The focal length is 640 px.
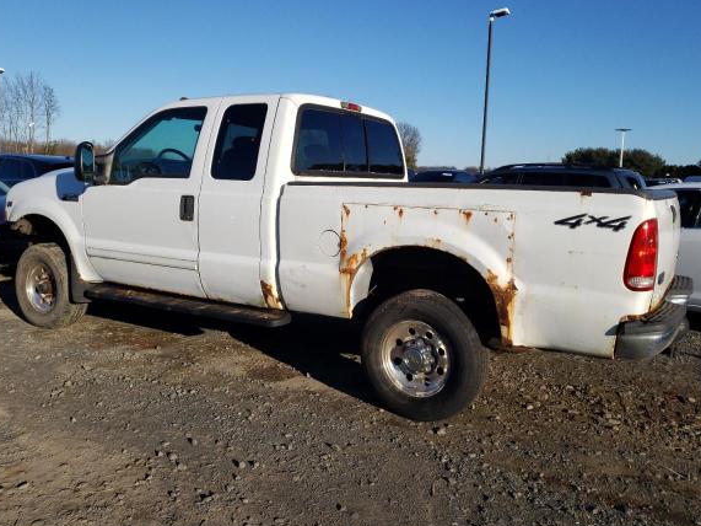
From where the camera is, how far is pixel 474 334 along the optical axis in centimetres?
404

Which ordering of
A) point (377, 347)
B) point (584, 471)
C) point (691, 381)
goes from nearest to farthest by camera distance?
1. point (584, 471)
2. point (377, 347)
3. point (691, 381)

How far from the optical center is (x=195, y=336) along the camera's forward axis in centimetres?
617

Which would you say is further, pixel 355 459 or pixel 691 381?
pixel 691 381

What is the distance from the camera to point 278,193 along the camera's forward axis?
463cm

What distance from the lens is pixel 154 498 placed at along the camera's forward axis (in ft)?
10.5

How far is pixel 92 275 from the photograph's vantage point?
5.90 meters

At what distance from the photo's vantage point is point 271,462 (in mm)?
3611

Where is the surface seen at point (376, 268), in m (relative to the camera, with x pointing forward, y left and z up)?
(4.60, -0.19, -0.04)

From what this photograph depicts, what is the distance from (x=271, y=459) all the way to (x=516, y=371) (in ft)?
8.25

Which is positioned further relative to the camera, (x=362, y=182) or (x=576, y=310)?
(x=362, y=182)

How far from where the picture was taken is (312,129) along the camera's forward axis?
16.6 ft

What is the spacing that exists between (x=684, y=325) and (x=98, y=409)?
391 centimetres

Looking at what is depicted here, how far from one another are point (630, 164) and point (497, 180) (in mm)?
38529

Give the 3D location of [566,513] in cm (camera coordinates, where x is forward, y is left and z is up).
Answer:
(315, -107, -124)

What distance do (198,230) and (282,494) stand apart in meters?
2.40

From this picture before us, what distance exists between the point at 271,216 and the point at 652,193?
251 centimetres

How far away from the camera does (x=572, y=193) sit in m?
3.60

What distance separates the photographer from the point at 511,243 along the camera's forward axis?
3781 millimetres

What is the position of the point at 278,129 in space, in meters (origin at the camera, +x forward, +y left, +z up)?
(4.77, 0.54, 1.00)

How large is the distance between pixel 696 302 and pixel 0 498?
20.2 feet

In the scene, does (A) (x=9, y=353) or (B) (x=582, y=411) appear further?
(A) (x=9, y=353)

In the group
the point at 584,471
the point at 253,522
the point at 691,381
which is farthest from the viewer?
the point at 691,381
